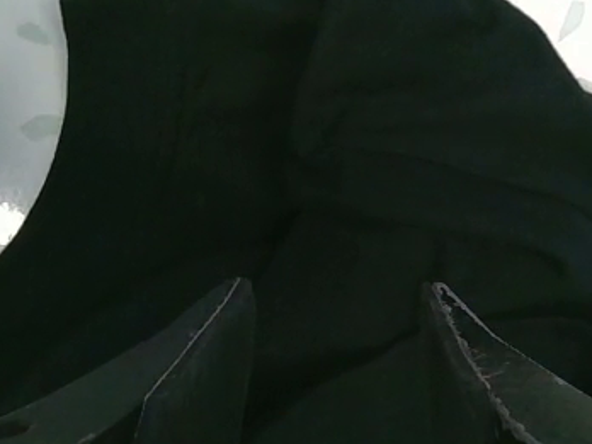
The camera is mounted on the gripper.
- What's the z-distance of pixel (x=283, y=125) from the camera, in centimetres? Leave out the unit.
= 19.2
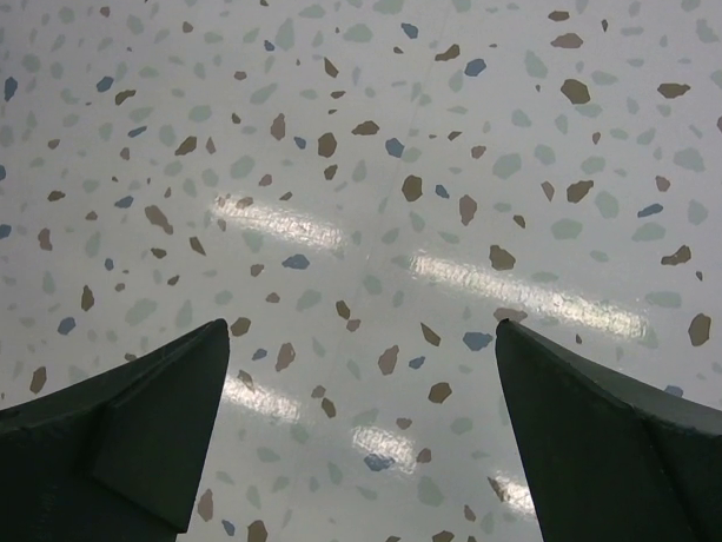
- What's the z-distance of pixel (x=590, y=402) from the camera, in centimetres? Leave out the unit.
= 8.6
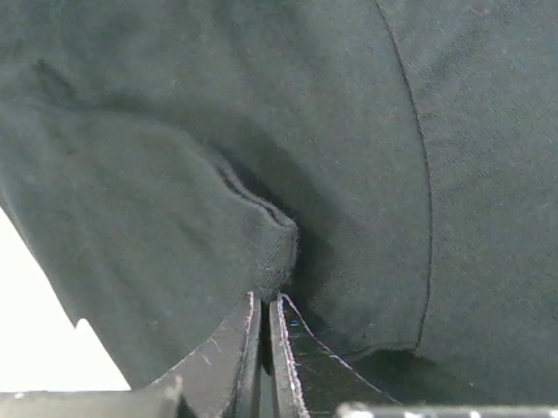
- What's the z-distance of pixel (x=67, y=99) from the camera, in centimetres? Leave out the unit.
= 22.1
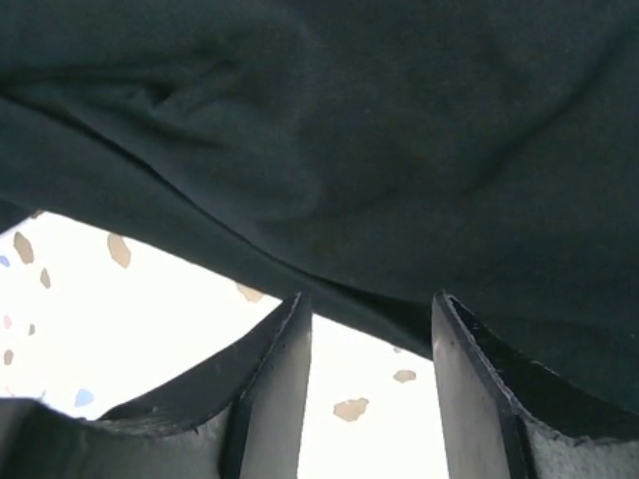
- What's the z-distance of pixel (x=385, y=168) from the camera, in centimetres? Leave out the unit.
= 20.7
